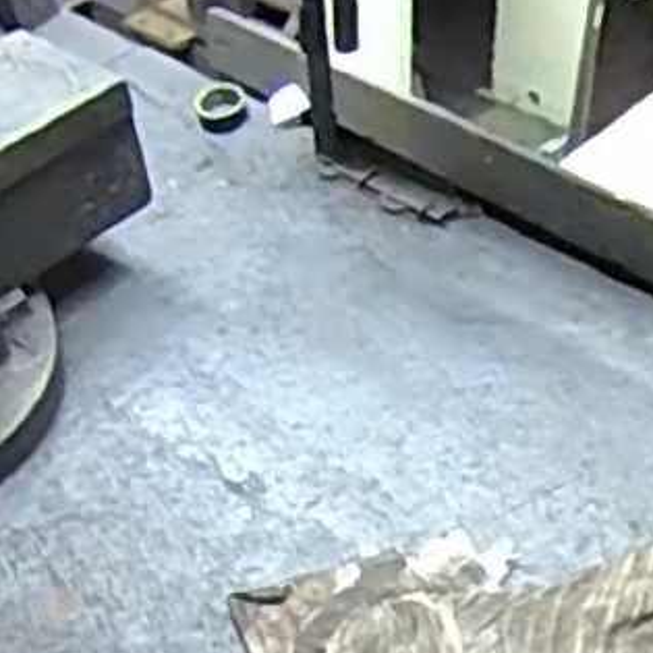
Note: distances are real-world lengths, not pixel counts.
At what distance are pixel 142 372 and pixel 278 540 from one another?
177 millimetres

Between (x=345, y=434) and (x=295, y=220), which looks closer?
(x=345, y=434)

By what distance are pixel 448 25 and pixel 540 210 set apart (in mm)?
527

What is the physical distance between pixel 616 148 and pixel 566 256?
0.880 feet

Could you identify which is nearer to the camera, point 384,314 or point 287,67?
point 384,314

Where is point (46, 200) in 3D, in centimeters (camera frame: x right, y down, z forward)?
(-17.6, -7.8, 83.1)

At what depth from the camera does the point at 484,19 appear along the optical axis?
1.416 metres

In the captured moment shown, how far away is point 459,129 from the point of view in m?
0.952

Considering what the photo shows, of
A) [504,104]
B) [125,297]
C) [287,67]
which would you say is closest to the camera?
[125,297]

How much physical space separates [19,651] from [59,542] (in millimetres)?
77

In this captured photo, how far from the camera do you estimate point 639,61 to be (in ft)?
3.971

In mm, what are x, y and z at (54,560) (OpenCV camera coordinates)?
(-159, 136, 746)

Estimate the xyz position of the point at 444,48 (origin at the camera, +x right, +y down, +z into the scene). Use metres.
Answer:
(0.126, -0.293, 1.442)

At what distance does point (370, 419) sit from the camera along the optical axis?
0.820 m

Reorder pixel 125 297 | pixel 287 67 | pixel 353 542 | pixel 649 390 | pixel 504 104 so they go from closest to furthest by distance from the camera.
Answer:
1. pixel 353 542
2. pixel 649 390
3. pixel 125 297
4. pixel 287 67
5. pixel 504 104

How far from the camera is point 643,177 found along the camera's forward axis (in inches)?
46.73

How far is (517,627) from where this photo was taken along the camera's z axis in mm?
668

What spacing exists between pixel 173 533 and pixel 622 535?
0.261 metres

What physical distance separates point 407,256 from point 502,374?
142 mm

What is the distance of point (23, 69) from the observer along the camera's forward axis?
85.9cm

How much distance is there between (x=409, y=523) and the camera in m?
0.752

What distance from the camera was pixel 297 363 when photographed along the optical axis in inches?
34.03

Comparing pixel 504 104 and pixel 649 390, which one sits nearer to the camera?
pixel 649 390
